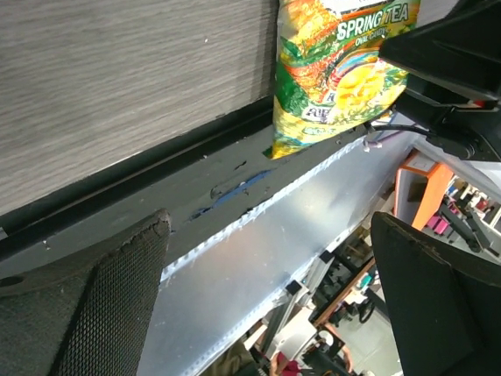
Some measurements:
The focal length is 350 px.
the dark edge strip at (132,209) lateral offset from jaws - 3.6 in left
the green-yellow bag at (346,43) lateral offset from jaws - 1.8 in right
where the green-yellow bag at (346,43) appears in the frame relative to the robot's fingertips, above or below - above
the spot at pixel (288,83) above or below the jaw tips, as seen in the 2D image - above
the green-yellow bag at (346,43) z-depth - 8.7 in
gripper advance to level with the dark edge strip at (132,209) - 1.6 in
